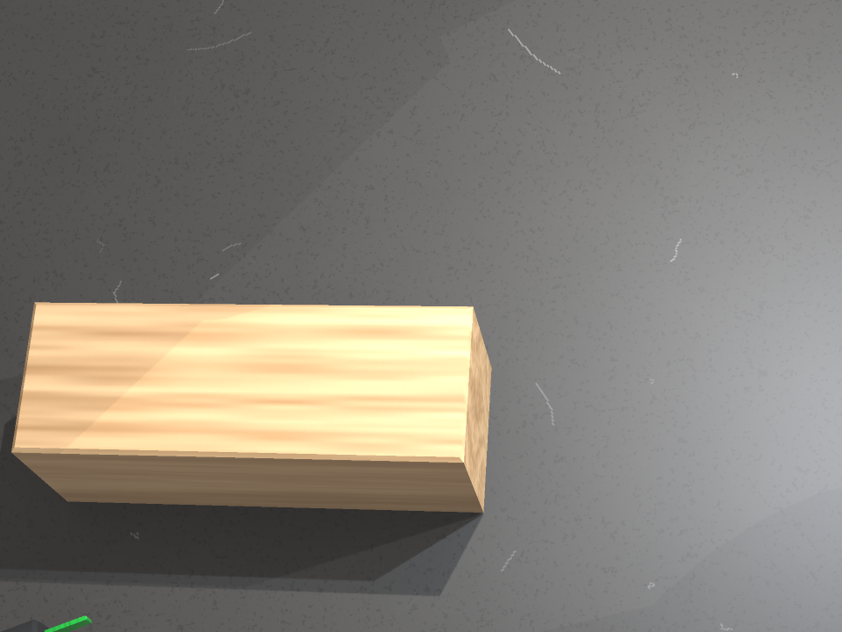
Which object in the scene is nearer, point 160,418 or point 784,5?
point 160,418

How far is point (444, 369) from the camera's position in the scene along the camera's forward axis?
2.003ft

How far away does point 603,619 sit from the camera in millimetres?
636

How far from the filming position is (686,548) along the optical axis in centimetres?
64.1

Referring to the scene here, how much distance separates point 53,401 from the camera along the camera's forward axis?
0.626 metres

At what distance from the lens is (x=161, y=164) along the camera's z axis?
72.8cm

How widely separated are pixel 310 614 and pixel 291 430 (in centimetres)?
8.0

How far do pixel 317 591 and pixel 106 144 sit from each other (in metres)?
0.206

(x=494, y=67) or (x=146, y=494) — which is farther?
(x=494, y=67)

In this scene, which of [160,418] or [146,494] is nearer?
[160,418]

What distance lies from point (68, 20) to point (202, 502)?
22.1cm

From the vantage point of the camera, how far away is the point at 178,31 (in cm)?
75.0

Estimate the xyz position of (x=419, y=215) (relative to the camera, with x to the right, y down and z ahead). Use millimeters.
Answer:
(-1, -39, 703)

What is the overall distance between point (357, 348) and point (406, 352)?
17mm

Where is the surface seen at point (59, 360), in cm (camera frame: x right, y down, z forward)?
(-12.5, 1.5, 63.2)

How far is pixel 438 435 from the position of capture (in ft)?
1.976

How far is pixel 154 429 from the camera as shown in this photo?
2.025 ft
